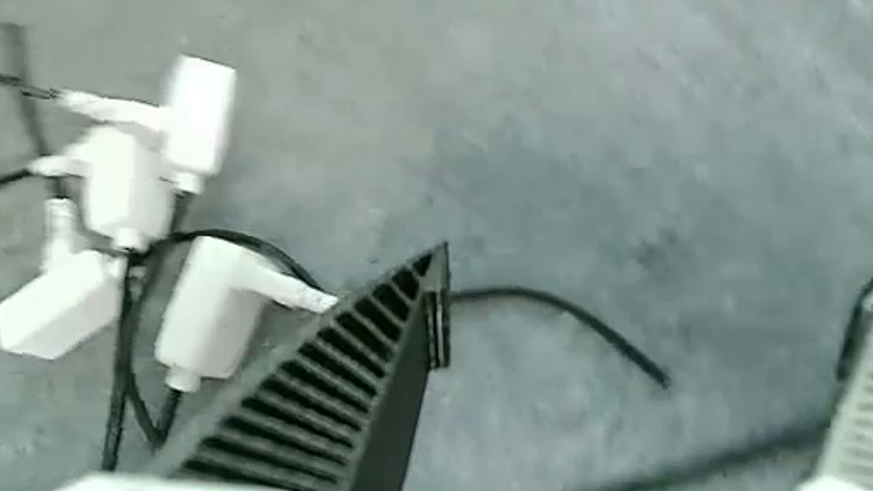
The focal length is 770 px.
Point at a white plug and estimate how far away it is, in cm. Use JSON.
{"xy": [223, 289], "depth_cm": 28.5}
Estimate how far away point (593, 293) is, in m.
0.267
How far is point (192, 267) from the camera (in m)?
0.290
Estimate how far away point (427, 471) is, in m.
0.264
